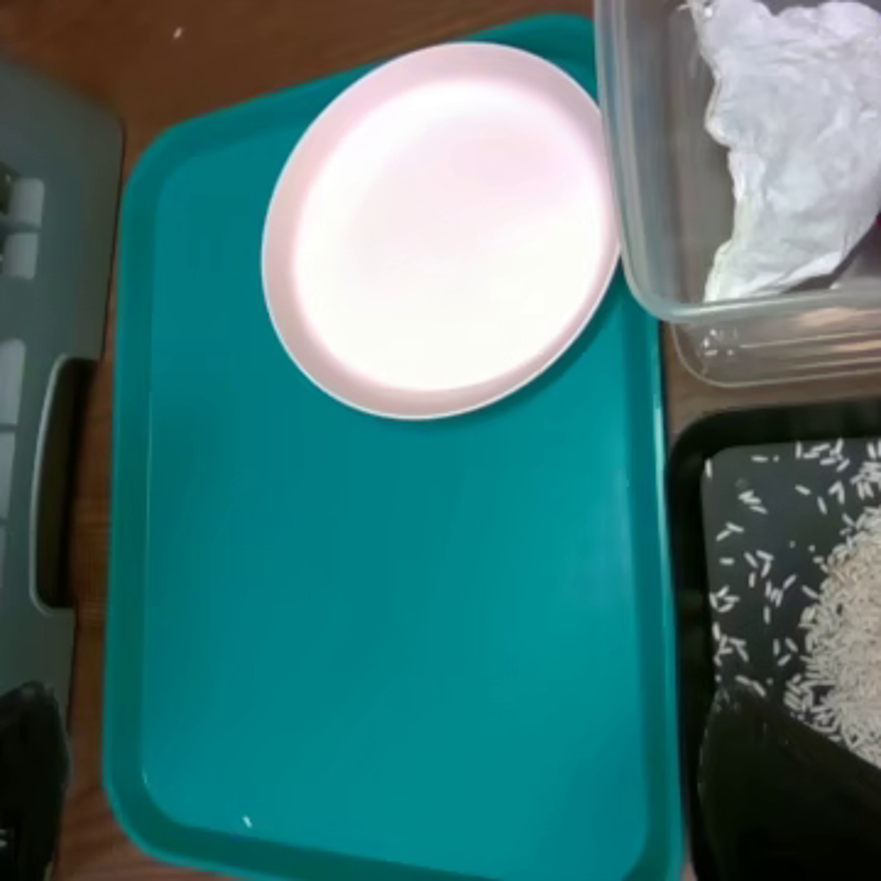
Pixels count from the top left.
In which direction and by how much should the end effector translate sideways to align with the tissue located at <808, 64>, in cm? right by 16.4 cm
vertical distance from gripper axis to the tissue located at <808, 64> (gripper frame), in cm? up by 7.6 cm
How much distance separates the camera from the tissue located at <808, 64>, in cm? 30.4 cm
